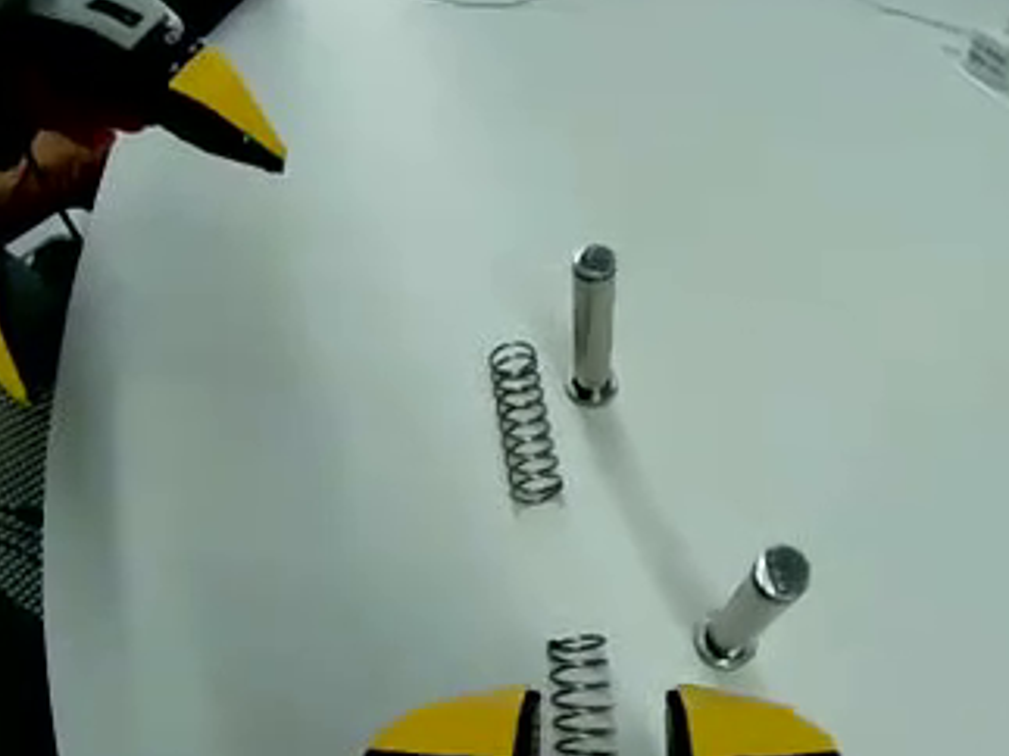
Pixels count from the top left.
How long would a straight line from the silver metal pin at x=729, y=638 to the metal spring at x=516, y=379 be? Approximately 10.8 centimeters
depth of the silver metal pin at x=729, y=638 Approximately 15.1 centimeters
